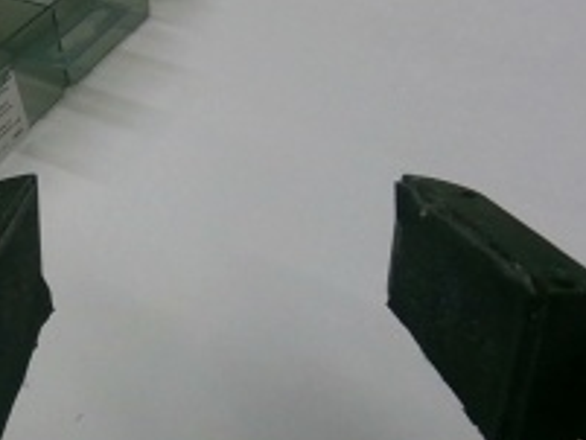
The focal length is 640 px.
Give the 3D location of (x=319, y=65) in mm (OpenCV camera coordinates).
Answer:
(10, -63, 263)

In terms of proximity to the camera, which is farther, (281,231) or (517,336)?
(281,231)

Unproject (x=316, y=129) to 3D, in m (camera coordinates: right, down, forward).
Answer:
(0.008, -0.033, 0.238)

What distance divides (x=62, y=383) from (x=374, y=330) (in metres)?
0.088

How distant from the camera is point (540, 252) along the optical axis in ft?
0.265

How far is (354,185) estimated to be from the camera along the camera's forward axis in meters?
0.222

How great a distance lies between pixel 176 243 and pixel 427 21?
15.7cm

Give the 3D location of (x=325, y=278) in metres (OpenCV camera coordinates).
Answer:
(0.009, 0.017, 0.198)

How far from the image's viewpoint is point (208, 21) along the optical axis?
27.9cm

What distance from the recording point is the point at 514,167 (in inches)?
9.14

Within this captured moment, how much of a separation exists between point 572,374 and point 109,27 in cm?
22.3

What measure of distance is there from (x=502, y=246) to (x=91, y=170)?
0.551ft

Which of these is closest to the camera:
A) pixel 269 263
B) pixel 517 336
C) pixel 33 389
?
pixel 517 336

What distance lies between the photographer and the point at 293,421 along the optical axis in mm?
169

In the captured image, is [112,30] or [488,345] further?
[112,30]

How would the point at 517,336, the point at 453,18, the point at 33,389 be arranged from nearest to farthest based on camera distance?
the point at 517,336
the point at 33,389
the point at 453,18

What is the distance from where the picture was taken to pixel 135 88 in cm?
24.7

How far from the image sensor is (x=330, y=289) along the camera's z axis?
0.195 meters

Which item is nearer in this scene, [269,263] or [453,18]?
[269,263]

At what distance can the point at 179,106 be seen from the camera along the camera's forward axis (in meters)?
0.242

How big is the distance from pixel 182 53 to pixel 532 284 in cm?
21.6

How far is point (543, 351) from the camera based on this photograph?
0.248 ft

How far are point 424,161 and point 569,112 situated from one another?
0.062 m
